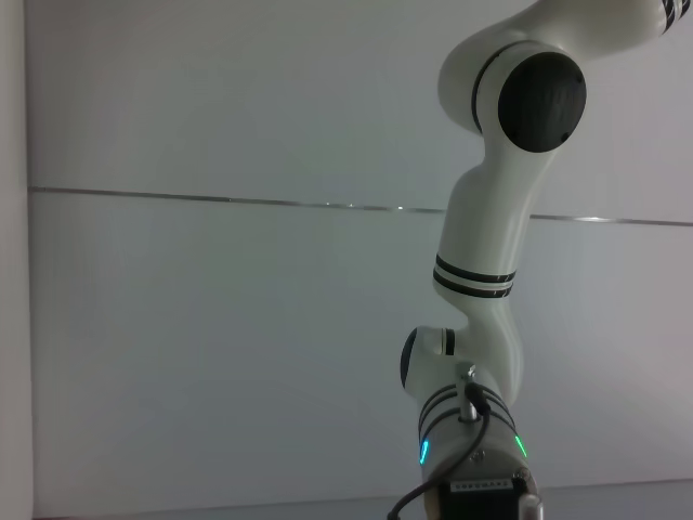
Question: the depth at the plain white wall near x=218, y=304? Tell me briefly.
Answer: It's roughly 80.0 centimeters from the lens.

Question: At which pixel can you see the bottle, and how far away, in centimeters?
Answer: I don't see any bottle in this image.

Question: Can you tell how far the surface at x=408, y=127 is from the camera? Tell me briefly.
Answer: 79.4 centimeters, roughly.

